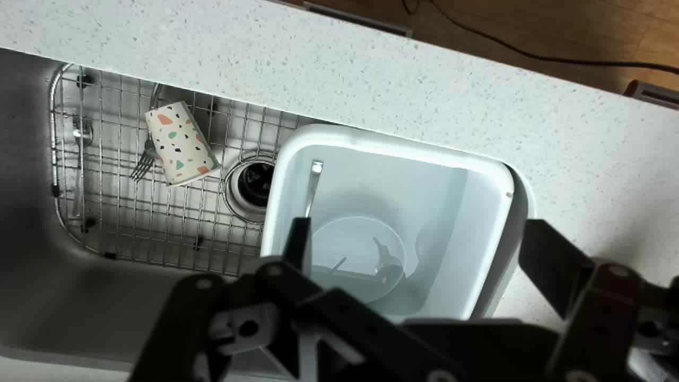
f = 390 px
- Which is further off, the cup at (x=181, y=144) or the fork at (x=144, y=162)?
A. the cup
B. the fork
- B
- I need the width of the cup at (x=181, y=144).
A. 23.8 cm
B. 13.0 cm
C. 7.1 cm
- C
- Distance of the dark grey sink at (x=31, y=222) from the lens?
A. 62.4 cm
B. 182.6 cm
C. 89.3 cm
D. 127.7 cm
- A
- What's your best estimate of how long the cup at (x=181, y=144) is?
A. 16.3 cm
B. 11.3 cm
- B
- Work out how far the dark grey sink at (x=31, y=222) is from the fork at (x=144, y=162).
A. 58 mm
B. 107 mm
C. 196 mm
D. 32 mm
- C
